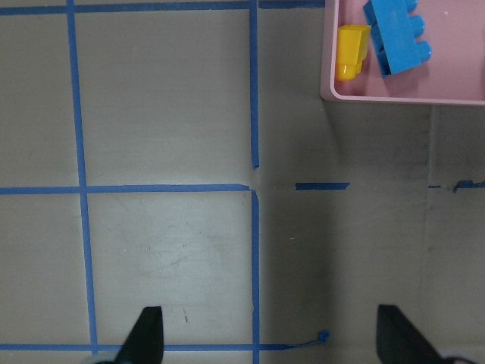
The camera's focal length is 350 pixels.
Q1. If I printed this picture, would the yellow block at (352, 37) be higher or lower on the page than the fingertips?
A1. higher

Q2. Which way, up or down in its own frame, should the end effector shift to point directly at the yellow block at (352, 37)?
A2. up

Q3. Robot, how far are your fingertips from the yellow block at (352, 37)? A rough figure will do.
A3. 0.34 m

